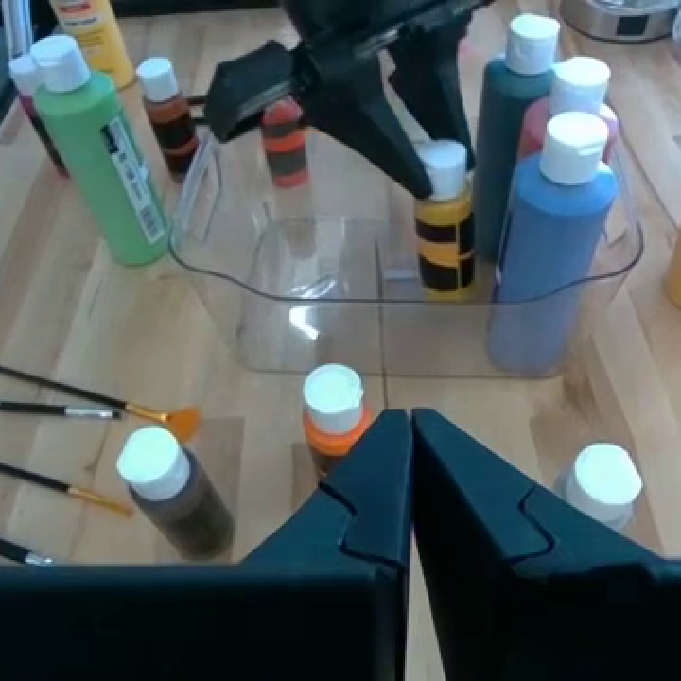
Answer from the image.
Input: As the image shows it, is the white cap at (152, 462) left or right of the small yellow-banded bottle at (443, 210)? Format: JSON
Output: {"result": "left"}
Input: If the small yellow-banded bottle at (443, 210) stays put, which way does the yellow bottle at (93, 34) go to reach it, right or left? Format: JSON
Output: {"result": "right"}
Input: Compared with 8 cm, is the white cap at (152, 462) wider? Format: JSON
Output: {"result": false}
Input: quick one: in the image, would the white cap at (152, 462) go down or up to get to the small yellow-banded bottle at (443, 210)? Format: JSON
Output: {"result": "up"}
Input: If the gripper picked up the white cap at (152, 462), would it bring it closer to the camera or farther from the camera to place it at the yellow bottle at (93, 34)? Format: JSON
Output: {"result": "farther"}
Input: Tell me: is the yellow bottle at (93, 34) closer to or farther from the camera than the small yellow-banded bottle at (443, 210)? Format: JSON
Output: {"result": "farther"}
